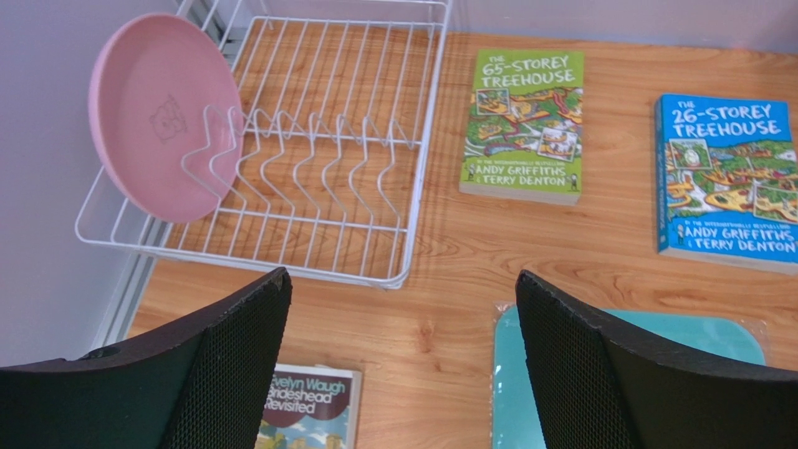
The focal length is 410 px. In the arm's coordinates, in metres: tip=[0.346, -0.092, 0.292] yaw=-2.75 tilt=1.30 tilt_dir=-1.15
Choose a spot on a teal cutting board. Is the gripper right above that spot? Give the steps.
Teal cutting board: pixel (711, 334)
Spot straight below the gripper: (424, 362)
Offset right in the picture: about 0.281 m
Offset up in the picture: about 0.027 m
Picture right, in the arm's axes = (cos(yaw), sin(yaw)) = (cos(-2.75), sin(-2.75)) = (-0.924, -0.382)
Picture up, in the arm's axes = (-sin(yaw), cos(yaw)) = (0.382, -0.924)
Move = offset right * picture right + offset up * picture up = 0.281 * (-0.924, -0.382) + 0.027 * (0.382, -0.924) = (-0.249, -0.132) m
New position = tip + move = (0.346, -0.092) + (-0.249, -0.132) = (0.097, -0.224) m
Length of the move = sqrt((-0.249)^2 + (-0.132)^2) = 0.282 m
Lined up (within 0.02 m)? 0.282 >= 0.02, so no
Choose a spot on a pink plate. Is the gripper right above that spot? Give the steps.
Pink plate: pixel (162, 75)
Spot straight below the gripper: (424, 362)
Offset right in the picture: about -0.251 m
Offset up in the picture: about 0.250 m
Picture right, in the arm's axes = (cos(yaw), sin(yaw)) = (cos(-2.75), sin(-2.75)) = (-0.924, -0.382)
Picture up, in the arm's axes = (-sin(yaw), cos(yaw)) = (0.382, -0.924)
Move = offset right * picture right + offset up * picture up = -0.251 * (-0.924, -0.382) + 0.250 * (0.382, -0.924) = (0.327, -0.135) m
New position = tip + move = (0.346, -0.092) + (0.327, -0.135) = (0.673, -0.227) m
Length of the move = sqrt(0.327^2 + (-0.135)^2) = 0.354 m
Lined up (within 0.02 m)? 0.354 >= 0.02, so no
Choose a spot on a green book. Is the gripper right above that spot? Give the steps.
Green book: pixel (522, 154)
Spot straight below the gripper: (424, 362)
Offset right in the picture: about 0.111 m
Offset up in the picture: about 0.220 m
Picture right, in the arm's axes = (cos(yaw), sin(yaw)) = (cos(-2.75), sin(-2.75)) = (-0.924, -0.382)
Picture up, in the arm's axes = (-sin(yaw), cos(yaw)) = (0.382, -0.924)
Move = offset right * picture right + offset up * picture up = 0.111 * (-0.924, -0.382) + 0.220 * (0.382, -0.924) = (-0.019, -0.246) m
New position = tip + move = (0.346, -0.092) + (-0.019, -0.246) = (0.327, -0.338) m
Length of the move = sqrt((-0.019)^2 + (-0.246)^2) = 0.247 m
Lined up (within 0.02 m)? 0.247 >= 0.02, so no
